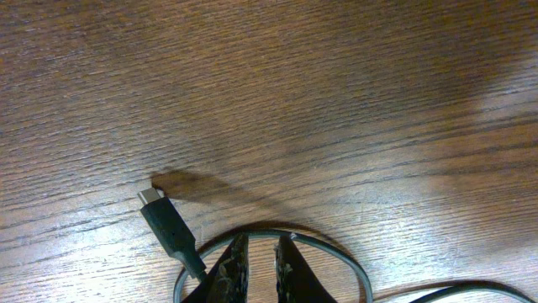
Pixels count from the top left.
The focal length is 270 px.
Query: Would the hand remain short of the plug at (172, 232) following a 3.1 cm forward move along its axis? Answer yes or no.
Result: no
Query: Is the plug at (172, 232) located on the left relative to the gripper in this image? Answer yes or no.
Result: yes
